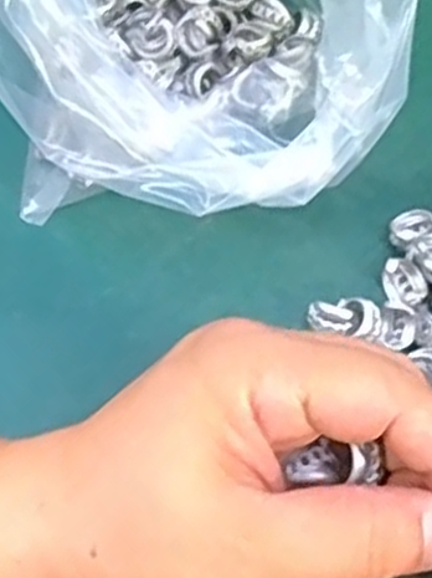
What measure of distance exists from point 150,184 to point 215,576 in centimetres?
14.1

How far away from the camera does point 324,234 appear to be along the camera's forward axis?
338 millimetres

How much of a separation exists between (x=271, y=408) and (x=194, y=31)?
20.2cm

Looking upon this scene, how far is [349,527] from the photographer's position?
0.199 meters

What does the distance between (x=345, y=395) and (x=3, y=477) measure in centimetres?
8.3

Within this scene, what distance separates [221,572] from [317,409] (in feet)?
0.135

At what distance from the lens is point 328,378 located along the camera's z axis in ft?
0.669

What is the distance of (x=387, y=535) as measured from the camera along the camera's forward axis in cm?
20.0

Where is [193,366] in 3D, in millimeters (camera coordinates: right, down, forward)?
(-5, 18, 207)

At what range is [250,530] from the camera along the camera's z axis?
19.7 centimetres

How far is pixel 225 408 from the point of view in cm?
20.2

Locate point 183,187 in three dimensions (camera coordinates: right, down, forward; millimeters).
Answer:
(-11, -34, 301)

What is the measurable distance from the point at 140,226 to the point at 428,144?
0.120m

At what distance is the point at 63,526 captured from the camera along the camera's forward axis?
7.95 inches

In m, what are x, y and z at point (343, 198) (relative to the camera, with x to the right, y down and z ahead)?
(0.049, -0.035, 0.347)

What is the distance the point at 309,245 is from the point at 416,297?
0.044 meters

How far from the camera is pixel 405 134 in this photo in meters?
0.361

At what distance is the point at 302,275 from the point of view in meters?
0.331
